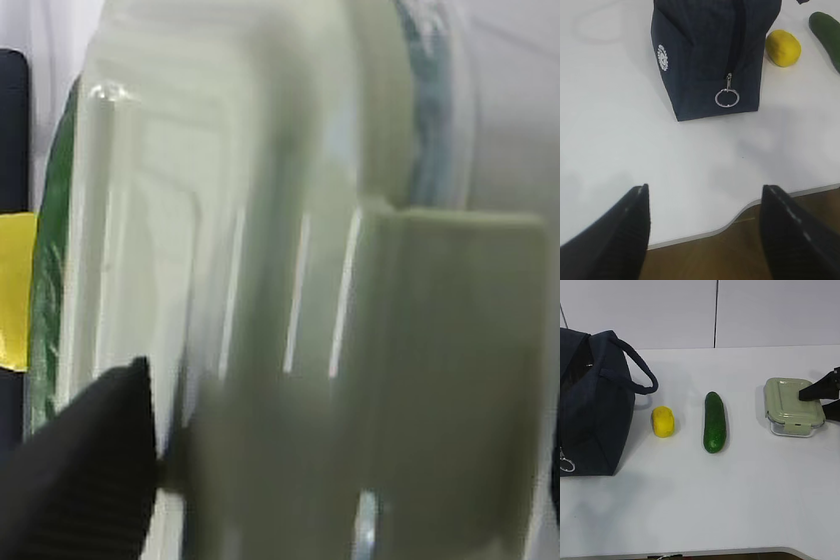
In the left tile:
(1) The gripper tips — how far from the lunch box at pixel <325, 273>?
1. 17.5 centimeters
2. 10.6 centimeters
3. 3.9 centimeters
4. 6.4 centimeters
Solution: 3
